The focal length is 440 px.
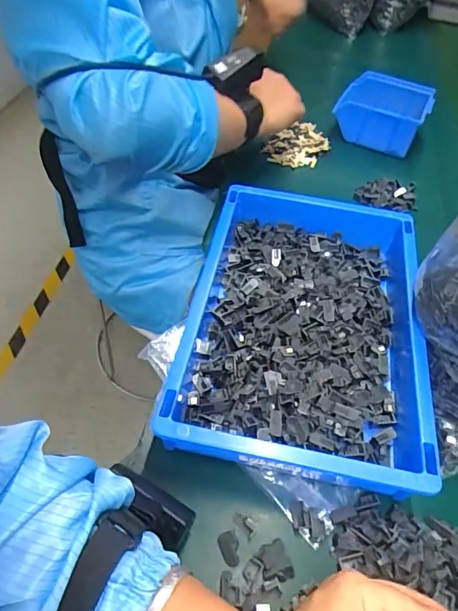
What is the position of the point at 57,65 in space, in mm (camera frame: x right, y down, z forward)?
(-159, -223, 408)

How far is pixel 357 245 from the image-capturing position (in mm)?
525

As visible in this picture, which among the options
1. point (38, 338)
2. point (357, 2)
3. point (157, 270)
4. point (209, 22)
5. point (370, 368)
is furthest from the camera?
point (38, 338)

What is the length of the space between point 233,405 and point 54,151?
0.564 meters

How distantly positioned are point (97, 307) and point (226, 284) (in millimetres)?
983

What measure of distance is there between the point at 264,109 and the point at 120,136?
0.679 ft

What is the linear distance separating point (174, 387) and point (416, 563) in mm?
218

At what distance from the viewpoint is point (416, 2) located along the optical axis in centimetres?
97.2

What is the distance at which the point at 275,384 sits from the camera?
39.5cm

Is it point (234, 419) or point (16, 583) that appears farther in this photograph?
point (234, 419)

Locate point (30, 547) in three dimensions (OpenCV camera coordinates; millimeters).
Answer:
(-109, 133, 242)

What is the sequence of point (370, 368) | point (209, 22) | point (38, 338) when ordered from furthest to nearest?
point (38, 338), point (209, 22), point (370, 368)

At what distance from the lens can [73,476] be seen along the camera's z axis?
27.3cm

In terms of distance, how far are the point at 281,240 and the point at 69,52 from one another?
11.23 inches

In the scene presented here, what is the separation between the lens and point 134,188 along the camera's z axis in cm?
69.8

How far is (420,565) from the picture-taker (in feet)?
1.045

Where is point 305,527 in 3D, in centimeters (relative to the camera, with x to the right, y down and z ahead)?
(5.9, 17.2, 34.1)

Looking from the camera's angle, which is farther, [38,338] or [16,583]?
[38,338]

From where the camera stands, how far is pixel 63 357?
1247mm

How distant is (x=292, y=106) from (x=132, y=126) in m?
0.257

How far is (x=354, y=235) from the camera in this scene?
1.695ft

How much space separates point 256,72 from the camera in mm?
497

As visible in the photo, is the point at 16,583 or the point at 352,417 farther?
the point at 352,417
